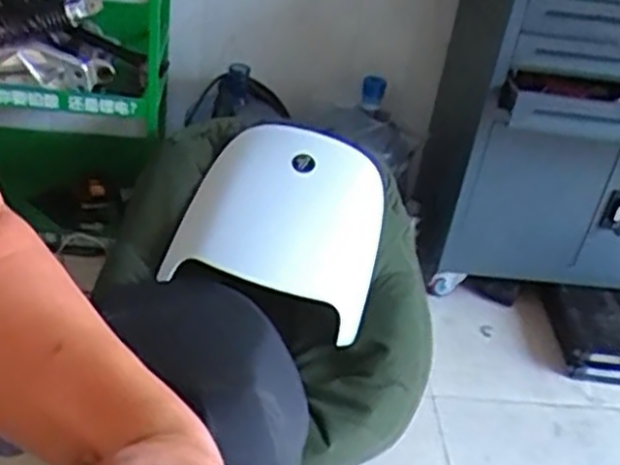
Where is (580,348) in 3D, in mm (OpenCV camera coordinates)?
(607, 260, 1738)

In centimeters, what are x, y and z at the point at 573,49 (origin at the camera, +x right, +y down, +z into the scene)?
(54.3, -37.6, 159.5)

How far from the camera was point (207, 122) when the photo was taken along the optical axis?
1665 millimetres

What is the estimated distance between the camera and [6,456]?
1.33m

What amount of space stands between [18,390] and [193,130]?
4.259 feet

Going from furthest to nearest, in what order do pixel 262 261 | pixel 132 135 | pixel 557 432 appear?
pixel 132 135, pixel 557 432, pixel 262 261

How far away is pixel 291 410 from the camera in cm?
107.7

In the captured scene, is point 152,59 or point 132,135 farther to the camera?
point 132,135

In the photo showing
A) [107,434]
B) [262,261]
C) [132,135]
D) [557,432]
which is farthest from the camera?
[132,135]

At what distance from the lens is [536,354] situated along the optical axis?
1.77 m

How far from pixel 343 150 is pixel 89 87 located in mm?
567

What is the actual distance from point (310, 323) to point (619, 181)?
0.72 m

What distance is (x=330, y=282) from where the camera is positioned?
1.45 meters

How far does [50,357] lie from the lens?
1.225 feet

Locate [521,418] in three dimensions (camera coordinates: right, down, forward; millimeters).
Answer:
(434, 380, 1584)

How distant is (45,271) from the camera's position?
1.383ft

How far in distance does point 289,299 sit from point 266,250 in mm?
103

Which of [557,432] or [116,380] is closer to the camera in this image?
[116,380]

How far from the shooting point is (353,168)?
1496 mm

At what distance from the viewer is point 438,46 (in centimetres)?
180.7

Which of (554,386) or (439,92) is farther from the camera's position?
(439,92)

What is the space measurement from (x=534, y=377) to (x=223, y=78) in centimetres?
94.2
